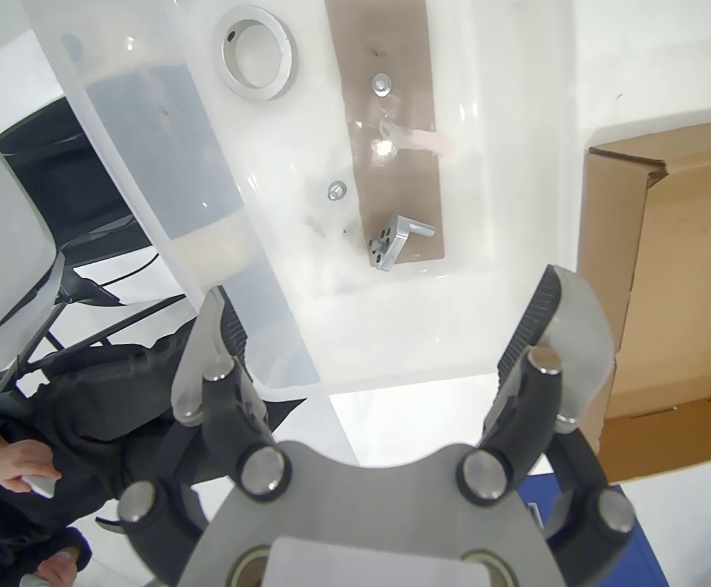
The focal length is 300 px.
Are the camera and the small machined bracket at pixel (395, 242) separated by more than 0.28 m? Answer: no
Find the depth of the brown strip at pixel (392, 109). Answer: 0.187 m
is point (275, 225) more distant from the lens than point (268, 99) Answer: yes
